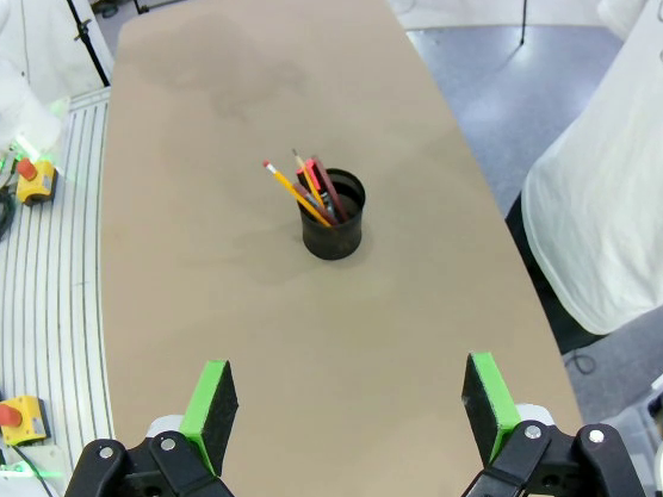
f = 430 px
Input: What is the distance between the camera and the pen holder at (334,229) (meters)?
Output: I'd estimate 0.507 meters.
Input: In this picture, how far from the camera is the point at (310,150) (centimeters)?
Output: Roughly 66.7 centimeters from the viewpoint.
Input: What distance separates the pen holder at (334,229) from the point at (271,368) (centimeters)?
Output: They're about 19.1 centimeters apart.
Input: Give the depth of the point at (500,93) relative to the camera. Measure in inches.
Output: I'd say 79.2 inches.
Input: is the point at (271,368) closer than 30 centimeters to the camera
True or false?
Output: False
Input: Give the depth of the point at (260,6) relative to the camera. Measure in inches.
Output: Depth: 33.3 inches.
